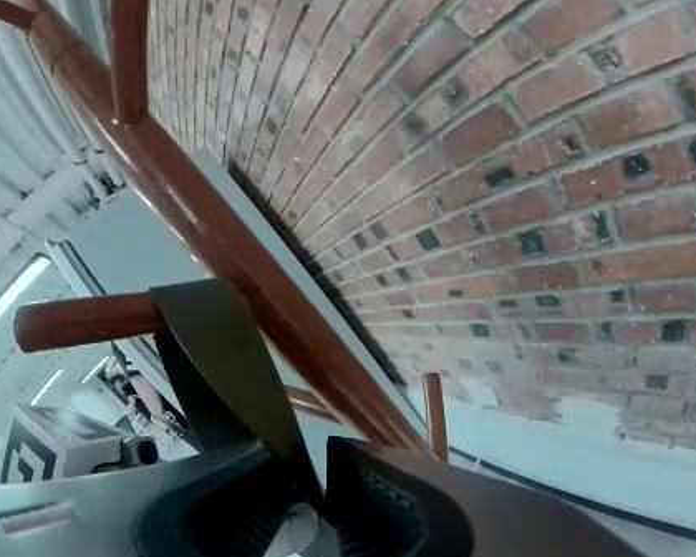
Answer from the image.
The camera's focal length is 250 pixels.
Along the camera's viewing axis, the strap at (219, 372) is 79 mm out.
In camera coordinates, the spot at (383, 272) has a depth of 640 mm.
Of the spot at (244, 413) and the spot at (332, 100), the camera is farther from the spot at (332, 100).
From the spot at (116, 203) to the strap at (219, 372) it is 758 mm.
